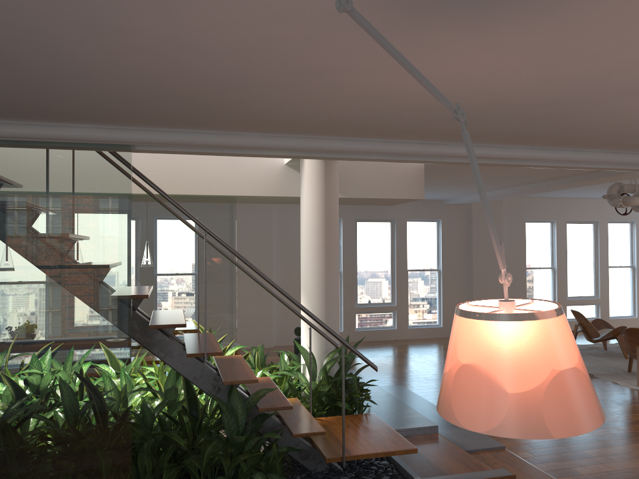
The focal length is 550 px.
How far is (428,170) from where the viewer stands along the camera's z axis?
22.1 ft

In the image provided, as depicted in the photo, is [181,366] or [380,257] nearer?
[181,366]

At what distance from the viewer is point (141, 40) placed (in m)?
1.56

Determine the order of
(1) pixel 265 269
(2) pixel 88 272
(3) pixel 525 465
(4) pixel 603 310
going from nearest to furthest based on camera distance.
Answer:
(2) pixel 88 272, (3) pixel 525 465, (1) pixel 265 269, (4) pixel 603 310

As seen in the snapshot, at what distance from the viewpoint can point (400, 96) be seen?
7.03 feet

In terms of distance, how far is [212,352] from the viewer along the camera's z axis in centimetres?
310

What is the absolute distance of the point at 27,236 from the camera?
262 centimetres

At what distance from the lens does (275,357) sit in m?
8.99

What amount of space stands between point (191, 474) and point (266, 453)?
1.44 feet

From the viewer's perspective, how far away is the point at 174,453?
3363 mm

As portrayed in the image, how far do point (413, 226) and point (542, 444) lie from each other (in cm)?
636

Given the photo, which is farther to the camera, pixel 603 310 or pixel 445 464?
pixel 603 310

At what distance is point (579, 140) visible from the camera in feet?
10.0

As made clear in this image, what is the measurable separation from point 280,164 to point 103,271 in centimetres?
284

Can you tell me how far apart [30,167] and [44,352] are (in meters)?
0.88

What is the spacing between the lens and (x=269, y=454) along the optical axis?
3198 millimetres

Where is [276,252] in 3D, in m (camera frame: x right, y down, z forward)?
(-0.79, 0.23, 10.10)

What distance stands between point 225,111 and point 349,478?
2.34 m

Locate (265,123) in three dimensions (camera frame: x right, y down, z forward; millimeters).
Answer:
(-253, -543, 2596)

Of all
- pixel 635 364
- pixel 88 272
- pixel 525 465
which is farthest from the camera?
pixel 635 364

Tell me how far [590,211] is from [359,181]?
8.37 metres

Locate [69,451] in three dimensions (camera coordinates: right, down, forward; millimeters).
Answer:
(-1198, 1019, 2653)

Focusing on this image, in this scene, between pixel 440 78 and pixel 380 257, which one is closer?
pixel 440 78
